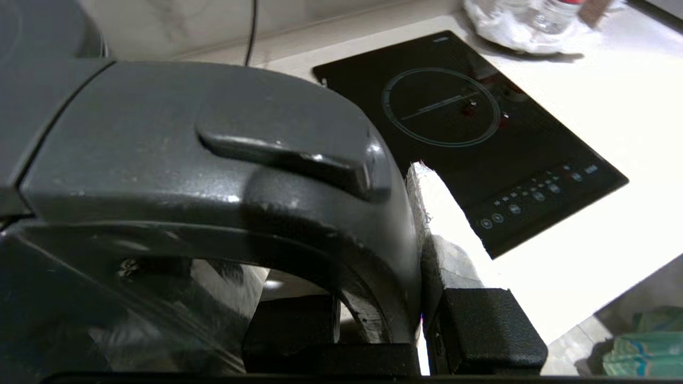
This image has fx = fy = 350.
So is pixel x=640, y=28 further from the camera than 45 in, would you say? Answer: no
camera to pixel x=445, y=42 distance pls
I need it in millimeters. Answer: approx. 670 mm
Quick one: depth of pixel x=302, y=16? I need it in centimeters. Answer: approx. 60.3 cm
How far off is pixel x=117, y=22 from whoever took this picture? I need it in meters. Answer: approx. 0.482 m
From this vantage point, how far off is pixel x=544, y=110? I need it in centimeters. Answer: approx. 57.1 cm
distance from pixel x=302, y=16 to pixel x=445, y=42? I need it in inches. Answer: approx. 11.0 in
